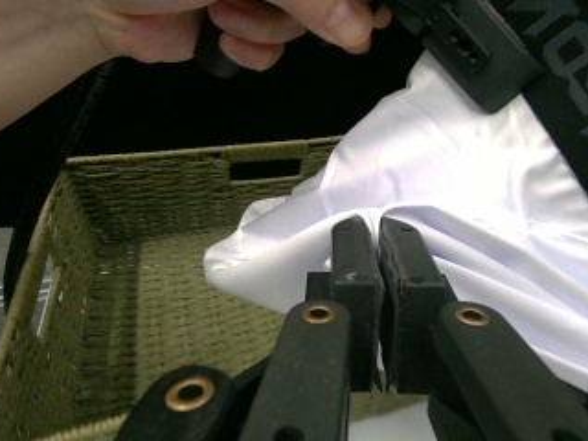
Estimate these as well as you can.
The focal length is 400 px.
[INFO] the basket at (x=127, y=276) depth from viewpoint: 42.9 centimetres
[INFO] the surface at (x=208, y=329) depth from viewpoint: 38.7 centimetres
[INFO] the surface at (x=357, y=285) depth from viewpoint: 7.6 centimetres
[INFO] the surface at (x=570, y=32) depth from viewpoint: 12.3 centimetres
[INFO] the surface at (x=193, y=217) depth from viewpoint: 46.3 centimetres
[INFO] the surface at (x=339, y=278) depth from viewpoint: 7.8 centimetres
